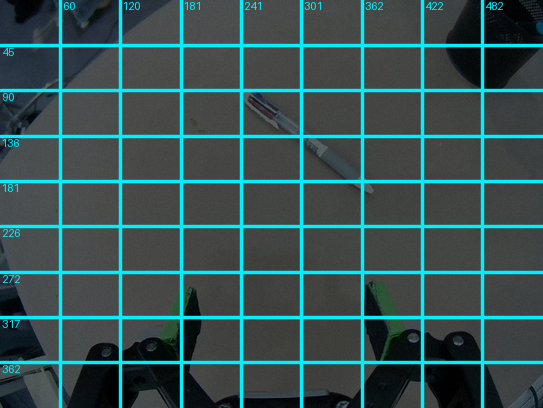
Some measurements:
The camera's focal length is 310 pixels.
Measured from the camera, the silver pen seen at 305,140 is 9.7 inches away.
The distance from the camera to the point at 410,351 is 3.4 inches.
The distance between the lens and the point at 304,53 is 10.3 inches.
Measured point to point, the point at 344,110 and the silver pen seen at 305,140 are 1.8 inches apart.
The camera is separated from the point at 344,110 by 9.9 inches.
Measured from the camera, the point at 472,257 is 8.7 inches away.
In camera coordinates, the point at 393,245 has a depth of 9.2 inches.
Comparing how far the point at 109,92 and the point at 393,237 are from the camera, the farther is the point at 109,92.
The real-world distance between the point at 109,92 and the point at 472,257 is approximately 15.5 inches.
